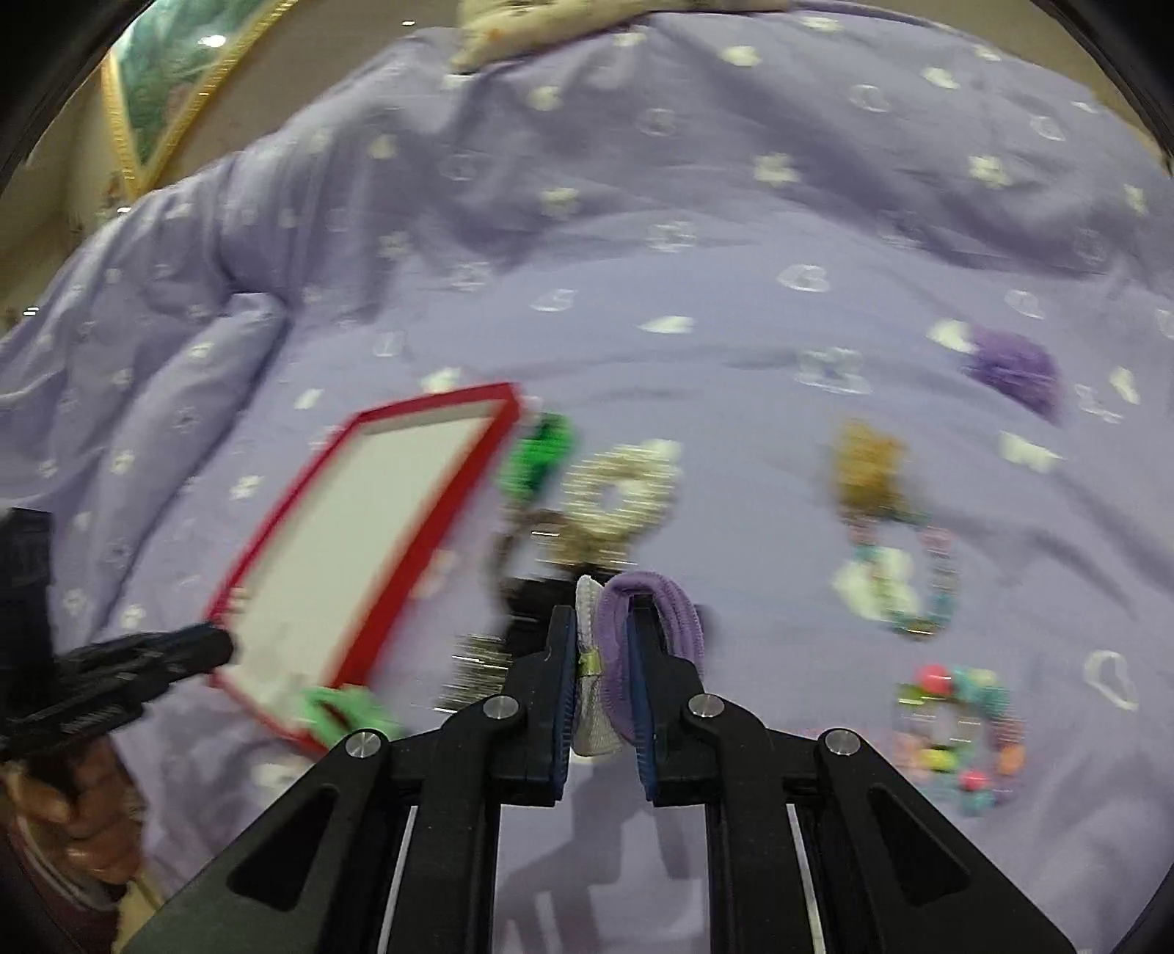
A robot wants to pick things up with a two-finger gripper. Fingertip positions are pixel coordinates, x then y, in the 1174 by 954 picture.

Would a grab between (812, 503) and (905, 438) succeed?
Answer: Yes

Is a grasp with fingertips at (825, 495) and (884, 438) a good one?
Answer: Yes

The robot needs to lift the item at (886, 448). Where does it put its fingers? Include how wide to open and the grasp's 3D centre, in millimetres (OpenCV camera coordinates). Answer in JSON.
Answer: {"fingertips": [[820, 459], [914, 480]], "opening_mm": 53, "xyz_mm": [138, -17, 200]}

